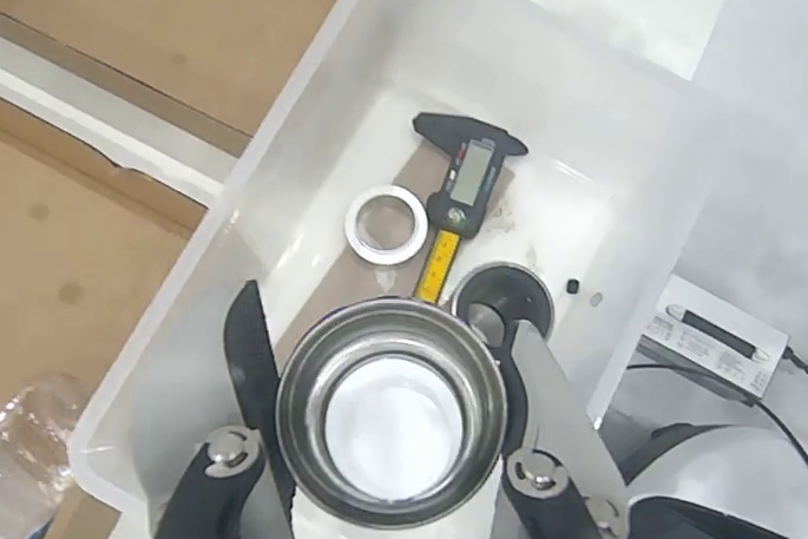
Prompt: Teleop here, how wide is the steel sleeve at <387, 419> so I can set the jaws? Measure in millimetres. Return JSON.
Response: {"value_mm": 44}

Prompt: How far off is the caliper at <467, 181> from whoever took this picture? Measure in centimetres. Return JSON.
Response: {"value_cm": 34}

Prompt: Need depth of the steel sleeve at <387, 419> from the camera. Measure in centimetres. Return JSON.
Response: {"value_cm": 11}

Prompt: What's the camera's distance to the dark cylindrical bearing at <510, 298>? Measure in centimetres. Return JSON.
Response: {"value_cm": 29}

